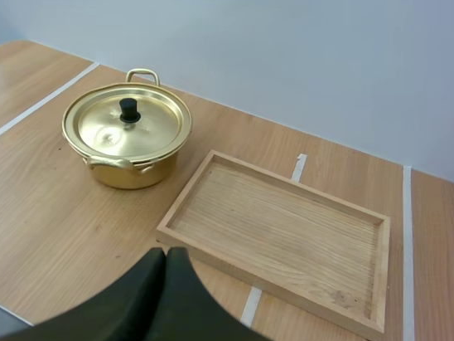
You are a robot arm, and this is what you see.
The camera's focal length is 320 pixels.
Question: From end to end, how long is the tray at pixel column 293, row 241?
a) 25.8 centimetres
b) 44.1 centimetres
Answer: a)

Question: the depth at the pot at pixel column 129, row 129?
a) 24.6 centimetres
b) 41.4 centimetres
Answer: b)

Question: how far away is the tray at pixel column 293, row 241 from the camera in this shot
a) 132.2 centimetres
b) 39.8 centimetres
c) 21.9 centimetres
d) 72.6 centimetres
Answer: b)

